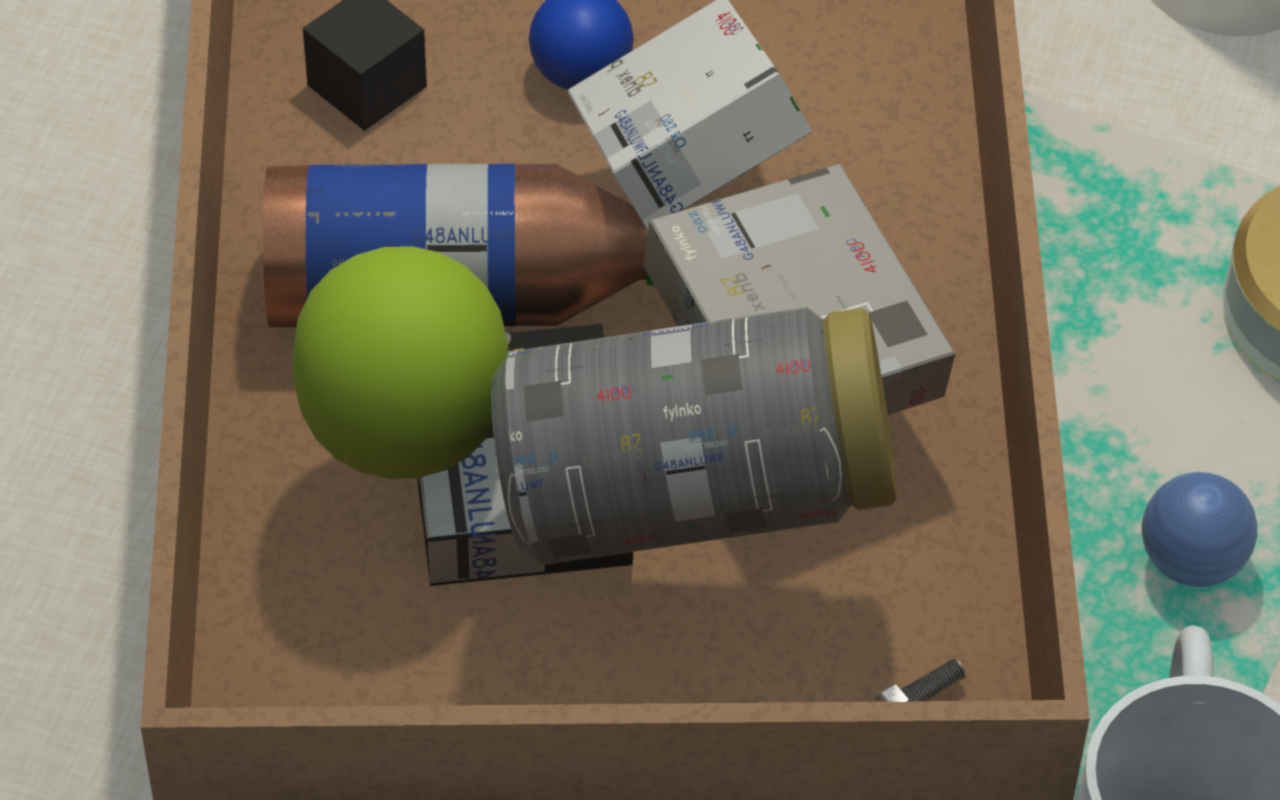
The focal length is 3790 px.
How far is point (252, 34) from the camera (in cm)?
146.7
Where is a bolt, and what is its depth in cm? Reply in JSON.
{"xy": [925, 684], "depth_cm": 128.1}
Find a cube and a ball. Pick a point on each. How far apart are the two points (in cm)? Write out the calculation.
Cube: pixel (365, 59), depth ≈ 141.6 cm
Ball: pixel (578, 38), depth ≈ 142.1 cm
Difference in the image plane ≈ 8.0 cm
Depth difference = 142.1 − 141.6 = 0.5 cm
Distance = √(difference in the image plane² + depth difference²) = √(8.0² + 0.5²) = 8.0 cm
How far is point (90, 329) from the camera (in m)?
1.383
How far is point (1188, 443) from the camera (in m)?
1.358
